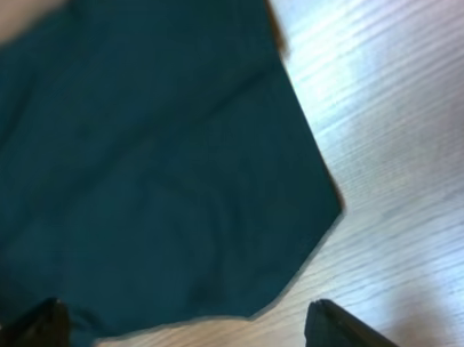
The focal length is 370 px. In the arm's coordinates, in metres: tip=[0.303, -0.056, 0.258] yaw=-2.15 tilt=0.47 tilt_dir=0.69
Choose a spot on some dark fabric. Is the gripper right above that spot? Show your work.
Dark fabric: pixel (140, 201)
Going straight down, the gripper lands at: (322, 144)
Gap right in the picture ≈ -0.193 m
Gap up in the picture ≈ -0.083 m
Picture right, in the arm's axes = (cos(yaw), sin(yaw)) = (cos(-2.15), sin(-2.15)) = (-0.547, -0.837)
Picture up, in the arm's axes = (-sin(yaw), cos(yaw)) = (0.837, -0.547)
Move = gap right · picture right + gap up · picture up = -0.193 · (-0.547, -0.837) + (-0.083) · (0.837, -0.547) = (0.036, 0.207) m
Goal = tip + move = (0.303, -0.056) + (0.036, 0.207) = (0.339, 0.151) m
Distance to move = √(0.036² + 0.207²) = 0.210 m
Lined up (within 0.02 m)? 0.210 ≥ 0.02, so no
